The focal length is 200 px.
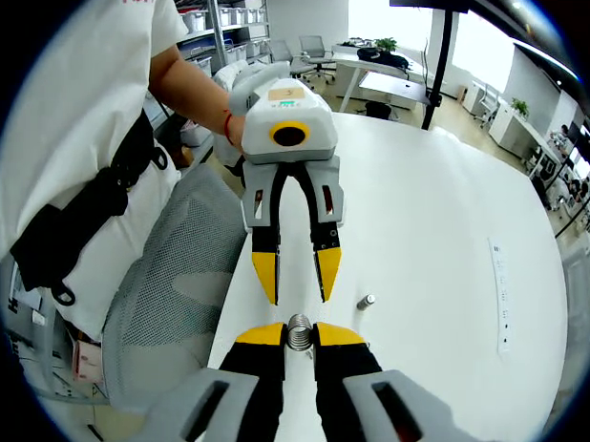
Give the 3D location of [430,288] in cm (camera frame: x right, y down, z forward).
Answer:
(24.4, 12.0, 29.0)

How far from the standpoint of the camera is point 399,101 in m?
2.238

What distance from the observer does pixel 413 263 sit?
0.322 meters

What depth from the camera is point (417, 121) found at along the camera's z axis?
210.3 centimetres

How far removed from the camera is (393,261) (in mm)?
330

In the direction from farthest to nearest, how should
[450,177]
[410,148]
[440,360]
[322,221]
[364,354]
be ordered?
[410,148] > [450,177] > [440,360] > [322,221] > [364,354]

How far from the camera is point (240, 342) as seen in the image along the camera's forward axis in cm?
7.6

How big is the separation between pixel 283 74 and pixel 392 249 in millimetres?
332

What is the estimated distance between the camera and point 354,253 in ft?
1.134

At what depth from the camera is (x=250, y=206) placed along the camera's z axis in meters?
0.175

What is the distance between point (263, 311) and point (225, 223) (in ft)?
0.564

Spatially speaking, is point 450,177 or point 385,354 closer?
point 385,354

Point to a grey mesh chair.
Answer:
(175, 309)

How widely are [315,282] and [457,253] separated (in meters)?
0.310

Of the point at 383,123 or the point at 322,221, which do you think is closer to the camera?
the point at 322,221

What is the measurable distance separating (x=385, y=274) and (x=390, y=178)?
0.819ft

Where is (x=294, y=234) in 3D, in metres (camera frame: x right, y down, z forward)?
(-0.001, 0.025, 0.377)

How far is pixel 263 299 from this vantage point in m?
0.311

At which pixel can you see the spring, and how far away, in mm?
(298,331), 104 mm
